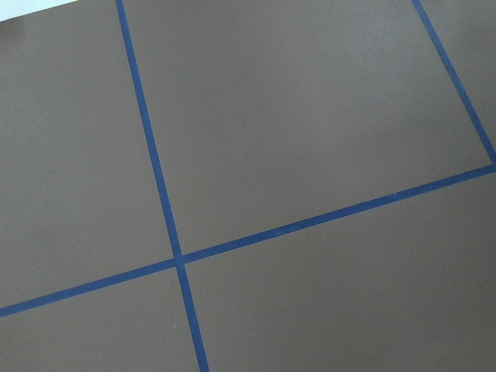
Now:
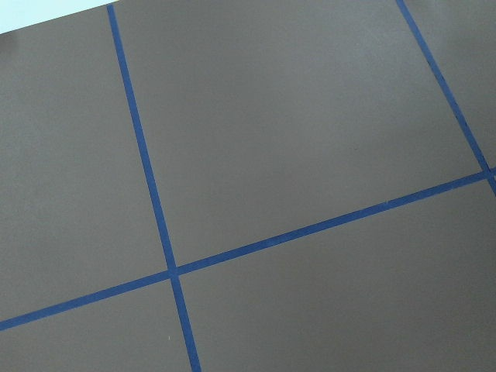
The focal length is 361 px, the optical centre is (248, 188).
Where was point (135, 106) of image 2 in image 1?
[142, 94]
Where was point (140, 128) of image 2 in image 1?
[147, 116]
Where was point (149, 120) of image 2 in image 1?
[157, 108]
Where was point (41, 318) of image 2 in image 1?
[46, 305]
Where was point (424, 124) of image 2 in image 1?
[434, 115]
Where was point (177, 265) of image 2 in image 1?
[183, 253]
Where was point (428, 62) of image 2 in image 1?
[438, 53]
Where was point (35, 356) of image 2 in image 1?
[39, 343]
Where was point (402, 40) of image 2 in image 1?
[413, 31]
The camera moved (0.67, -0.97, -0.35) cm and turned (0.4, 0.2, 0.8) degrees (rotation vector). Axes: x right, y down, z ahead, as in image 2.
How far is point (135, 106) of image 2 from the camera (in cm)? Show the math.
Same point in image 1: (142, 94)
Lens distortion: small
With the camera's turn undone = (142, 94) rotated by (-0.4, -0.2, -0.8) degrees = (140, 98)
Shift in y = 98 - 106 = -8 px, too small to triangulate
Estimated depth: about 47.7 cm
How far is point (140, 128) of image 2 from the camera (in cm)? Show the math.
Same point in image 1: (147, 116)
Lens distortion: small
With the camera's turn undone = (147, 116) rotated by (-0.4, -0.2, -0.8) degrees = (145, 120)
Shift in y = 120 - 128 = -8 px, too small to triangulate
Estimated depth: about 46.8 cm
